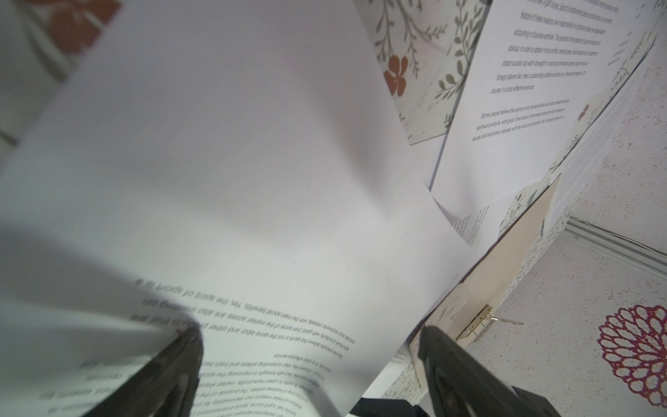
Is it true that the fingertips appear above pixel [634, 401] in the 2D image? Yes
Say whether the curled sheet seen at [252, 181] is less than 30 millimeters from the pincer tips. No
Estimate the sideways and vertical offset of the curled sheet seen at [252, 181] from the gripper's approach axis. Left by 18 millimeters, up by 62 millimeters
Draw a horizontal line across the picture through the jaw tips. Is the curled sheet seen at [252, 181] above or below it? Above
